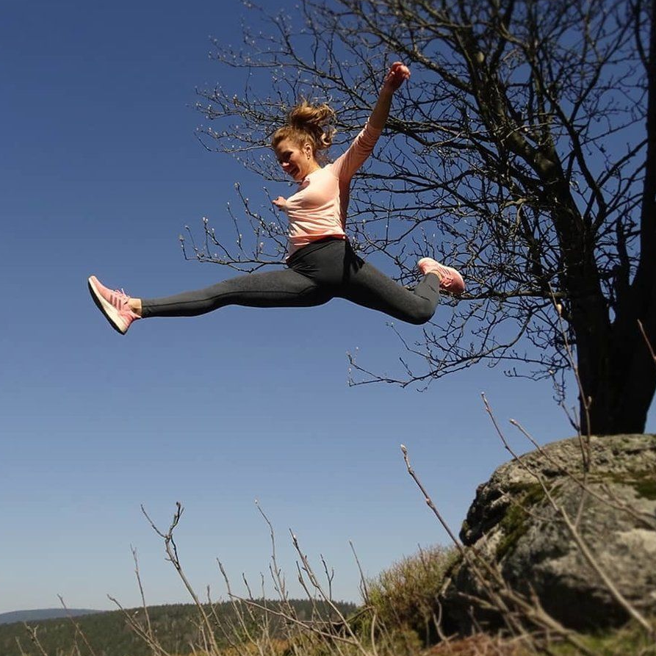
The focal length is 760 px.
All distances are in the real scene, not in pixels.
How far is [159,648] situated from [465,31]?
450 cm

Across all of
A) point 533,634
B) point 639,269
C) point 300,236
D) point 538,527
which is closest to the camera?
point 533,634

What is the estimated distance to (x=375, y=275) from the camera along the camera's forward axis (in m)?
4.71

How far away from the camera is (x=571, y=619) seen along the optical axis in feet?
10.7

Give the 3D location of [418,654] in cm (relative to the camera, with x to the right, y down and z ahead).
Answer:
(44, 158, 374)

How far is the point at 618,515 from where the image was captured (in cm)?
332

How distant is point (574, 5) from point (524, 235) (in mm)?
2141

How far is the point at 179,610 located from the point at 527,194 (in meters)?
48.5

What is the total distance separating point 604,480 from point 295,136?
2.85 metres

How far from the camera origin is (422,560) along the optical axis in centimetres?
607

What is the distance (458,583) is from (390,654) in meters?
0.48

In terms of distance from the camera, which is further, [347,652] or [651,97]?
[651,97]

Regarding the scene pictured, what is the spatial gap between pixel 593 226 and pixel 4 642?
208 feet

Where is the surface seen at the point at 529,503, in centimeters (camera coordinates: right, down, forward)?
(106, 92, 405)

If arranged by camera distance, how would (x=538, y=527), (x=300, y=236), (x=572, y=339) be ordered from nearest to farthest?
1. (x=538, y=527)
2. (x=300, y=236)
3. (x=572, y=339)

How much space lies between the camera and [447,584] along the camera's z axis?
4097 millimetres

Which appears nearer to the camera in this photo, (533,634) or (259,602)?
(533,634)

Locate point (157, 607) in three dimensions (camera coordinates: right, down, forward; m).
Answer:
(-12.20, 20.02, 55.30)

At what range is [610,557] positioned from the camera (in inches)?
126

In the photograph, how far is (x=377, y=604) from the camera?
516 cm

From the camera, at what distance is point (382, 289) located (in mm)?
4717

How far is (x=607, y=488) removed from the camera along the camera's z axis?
9.11ft

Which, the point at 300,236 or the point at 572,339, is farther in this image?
the point at 572,339
